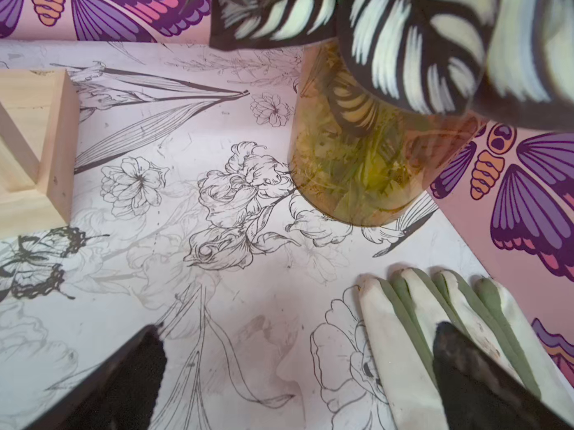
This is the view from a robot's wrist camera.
The gripper needs to line up with the plant jar at x=370, y=152; what side-to-side move does that take? Tell me briefly. -> Probably 55 mm to the right.
Suppose you drive the end effector forward by 50 mm. Would you still come up short of the plant jar at x=370, y=152? Answer yes or no. -> yes
in the cam frame, jaws up or down toward the plant jar at x=370, y=152
Tell me briefly. -> Direction: up.
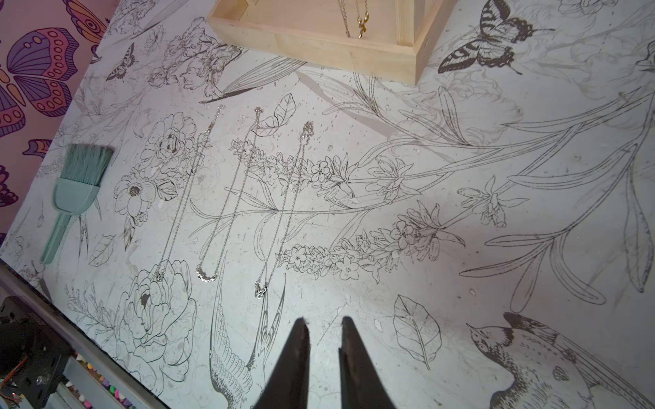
The gripper needs to line up with the jewelry display stand at x=271, y=29; what side-to-side move does that take? Tell me briefly. -> Probably 62 mm to the left.
Suppose you drive the end effector forward by 700 mm. Would you still come up short of the jewelry display stand at x=271, y=29? Answer yes or no. -> no
in the cam frame, jaws up or down toward the jewelry display stand at x=271, y=29
Tell me briefly. -> Direction: up.
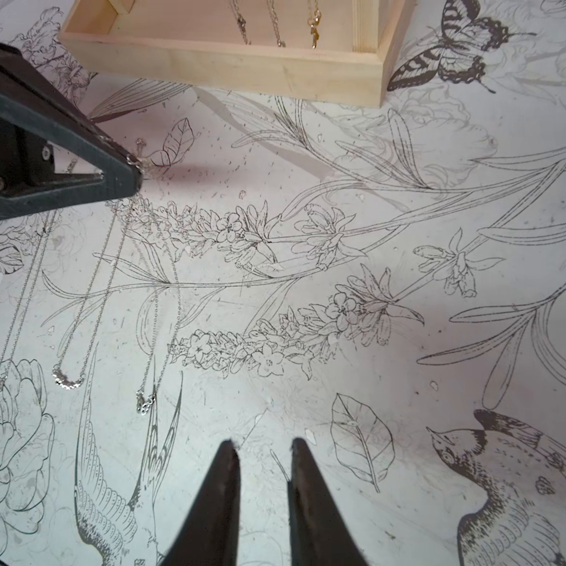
The gripper needs to line up with the jewelry display stand at x=178, y=24; what side-to-side move does that take? Tell me briefly. -> Probably 82 mm to the left.
Suppose you drive the end effector forward by 750 mm. Would you still come up short of the jewelry display stand at x=178, y=24? Answer yes or no. -> no
in the cam frame, jaws up or down toward the jewelry display stand at x=178, y=24
Tell me briefly. -> Direction: up.
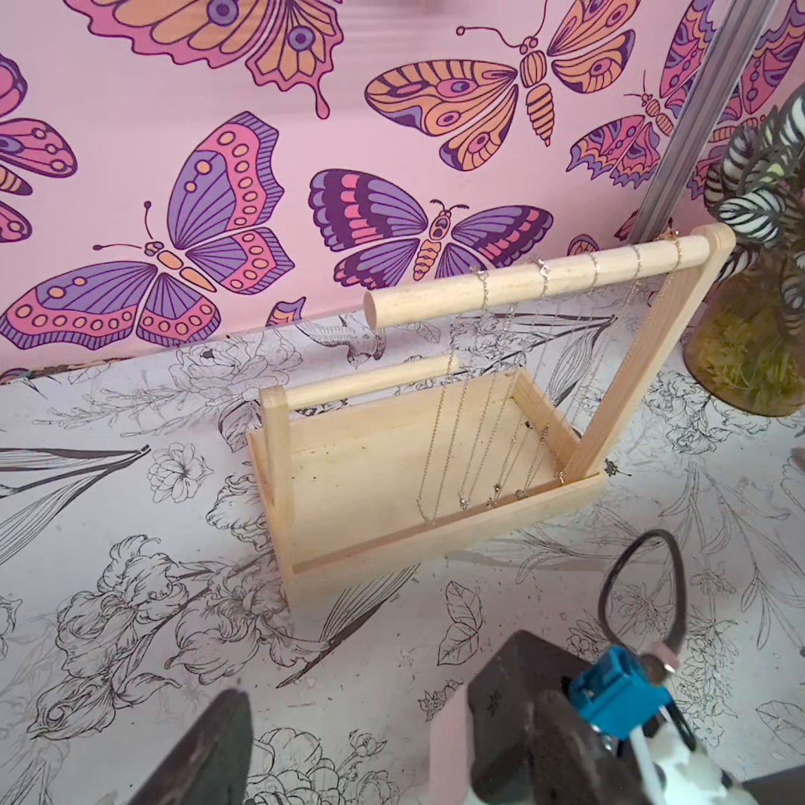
The gripper needs to line up with the pale wooden jewelry display stand at x=336, y=462; what side-to-side move does that take? Tell me briefly. -> Probably 56 mm to the left.
Suppose you drive the end effector forward by 150 mm. Would you still come up short of the pale wooden jewelry display stand at x=336, y=462? Answer yes or no. -> yes
in the cam frame, jaws up or down toward the round dowel crossbar at x=419, y=301
Tell me briefly. -> Direction: up.
